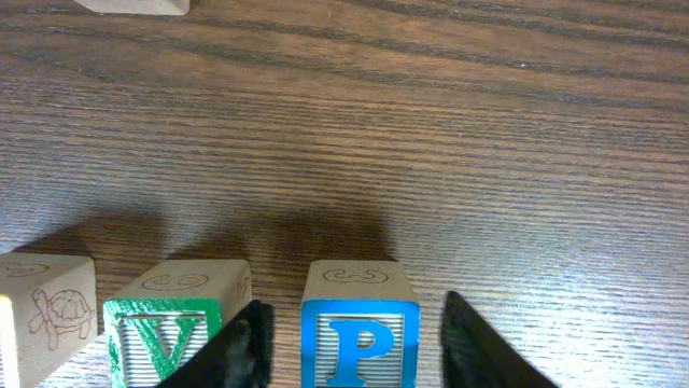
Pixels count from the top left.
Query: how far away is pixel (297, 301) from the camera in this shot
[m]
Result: Approximately 0.119 m
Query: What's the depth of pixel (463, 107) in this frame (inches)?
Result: Approximately 4.4 in
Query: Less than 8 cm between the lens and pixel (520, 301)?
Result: No
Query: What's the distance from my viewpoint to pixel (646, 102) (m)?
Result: Approximately 0.111 m
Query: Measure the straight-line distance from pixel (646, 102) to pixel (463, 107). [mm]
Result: Approximately 59 mm
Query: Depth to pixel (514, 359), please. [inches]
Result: Approximately 2.4 in
